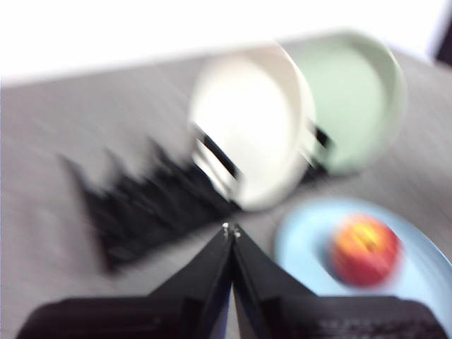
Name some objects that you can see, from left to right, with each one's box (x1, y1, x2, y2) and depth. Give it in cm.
white plate: [190, 44, 314, 210], 43.8 cm
light blue plate: [275, 198, 452, 338], 38.2 cm
light green plate: [288, 32, 406, 174], 49.4 cm
red apple: [330, 215, 400, 286], 33.4 cm

